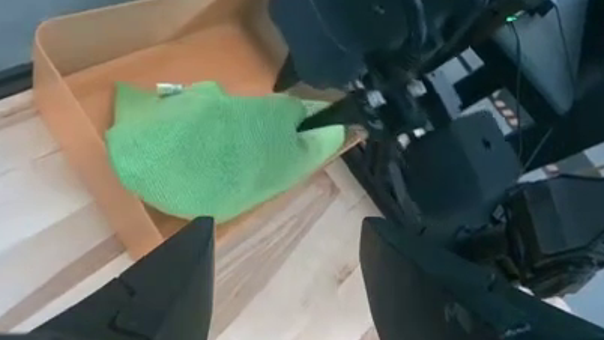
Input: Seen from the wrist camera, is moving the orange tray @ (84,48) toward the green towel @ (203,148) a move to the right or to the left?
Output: Right.
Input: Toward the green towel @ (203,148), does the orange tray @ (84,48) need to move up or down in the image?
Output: Down.
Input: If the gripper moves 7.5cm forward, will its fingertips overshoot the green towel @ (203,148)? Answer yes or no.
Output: No.
